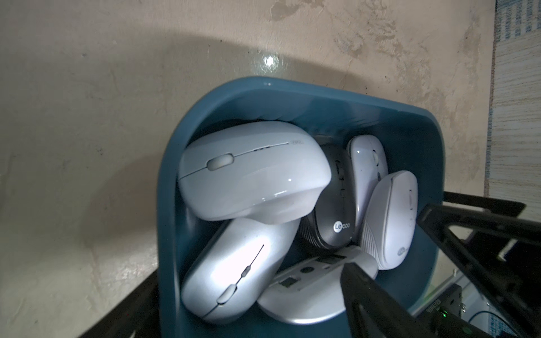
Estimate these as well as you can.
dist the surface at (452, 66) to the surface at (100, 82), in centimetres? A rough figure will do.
48 cm
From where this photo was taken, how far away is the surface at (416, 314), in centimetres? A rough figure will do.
31 cm
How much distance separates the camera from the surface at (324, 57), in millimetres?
186 mm
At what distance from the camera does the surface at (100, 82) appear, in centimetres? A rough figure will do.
11 cm
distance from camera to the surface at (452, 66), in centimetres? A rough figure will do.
32 cm
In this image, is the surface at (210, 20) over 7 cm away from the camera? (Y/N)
Y
